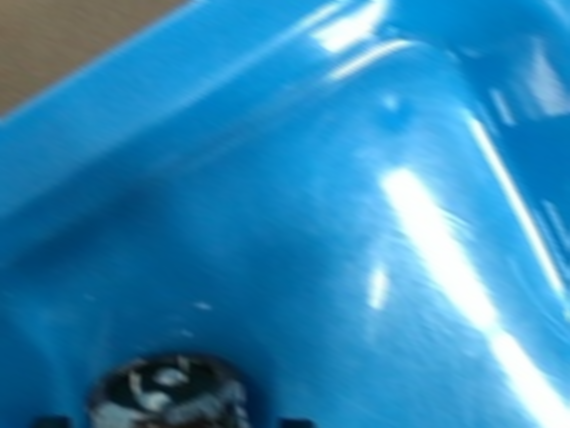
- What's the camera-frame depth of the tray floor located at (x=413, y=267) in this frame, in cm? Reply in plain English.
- The camera depth at the tray floor located at (x=413, y=267) is 16.2 cm.
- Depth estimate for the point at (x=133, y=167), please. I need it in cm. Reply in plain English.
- Seen from the camera, the point at (x=133, y=167) lies at a depth of 14.3 cm.
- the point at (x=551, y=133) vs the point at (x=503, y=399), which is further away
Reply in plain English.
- Looking at the point at (x=551, y=133) and the point at (x=503, y=399), the one further back is the point at (x=503, y=399).
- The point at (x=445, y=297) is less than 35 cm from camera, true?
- Yes
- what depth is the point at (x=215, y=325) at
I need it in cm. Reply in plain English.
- Looking through the camera, the point at (x=215, y=325) is about 16.1 cm away.
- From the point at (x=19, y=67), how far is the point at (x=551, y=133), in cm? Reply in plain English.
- Measured in 3D, the distance from the point at (x=19, y=67) to the point at (x=551, y=133) is 10.1 cm.
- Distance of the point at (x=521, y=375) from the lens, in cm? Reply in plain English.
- The point at (x=521, y=375) lies at roughly 16.9 cm from the camera.
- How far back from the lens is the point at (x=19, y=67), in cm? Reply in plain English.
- The camera depth at the point at (x=19, y=67) is 14.7 cm.
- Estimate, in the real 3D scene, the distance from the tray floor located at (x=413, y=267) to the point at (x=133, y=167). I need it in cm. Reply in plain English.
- A string stretched from the tray floor located at (x=413, y=267) to the point at (x=133, y=167) would measure 6.1 cm.
